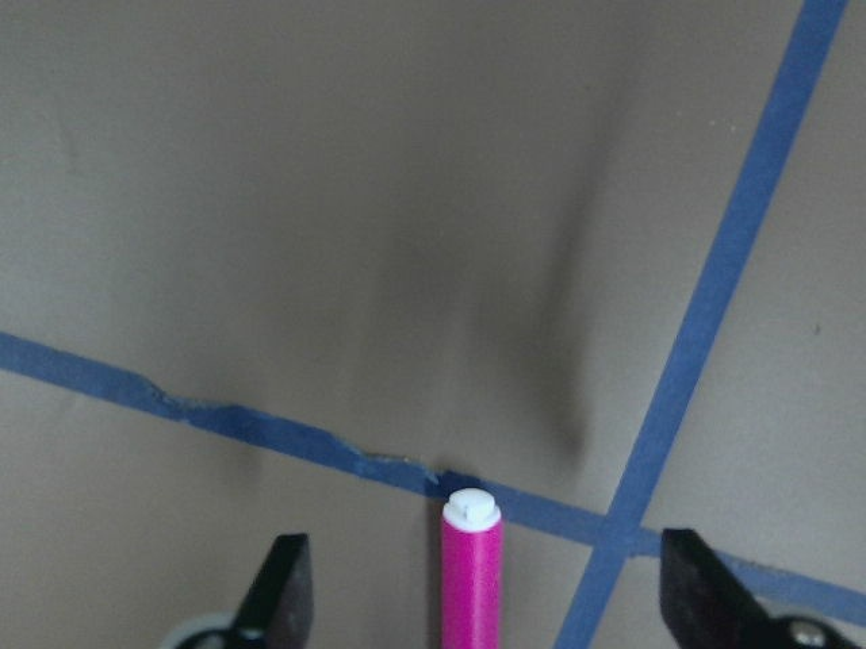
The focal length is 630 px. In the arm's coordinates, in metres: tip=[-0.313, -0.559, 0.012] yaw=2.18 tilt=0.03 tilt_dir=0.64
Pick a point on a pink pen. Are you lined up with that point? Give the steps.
Pink pen: pixel (471, 575)
Going straight down, the gripper lands at: (481, 544)
Gap right in the picture ~ -0.003 m
Gap up in the picture ~ -0.009 m
Picture right, in the arm's axes = (cos(yaw), sin(yaw)) = (cos(2.18), sin(2.18)) = (-0.572, 0.820)
Picture up, in the arm's axes = (-sin(yaw), cos(yaw)) = (-0.820, -0.572)
Move = gap right * picture right + gap up * picture up = -0.003 * (-0.572, 0.820) + (-0.009) * (-0.820, -0.572) = (0.009, 0.003) m
Target = tip + move = (-0.313, -0.559) + (0.009, 0.003) = (-0.304, -0.556) m
Length of the move = sqrt(0.009**2 + 0.003**2) = 0.009 m
Lined up (within 0.02 m)? 0.009 < 0.02, so yes
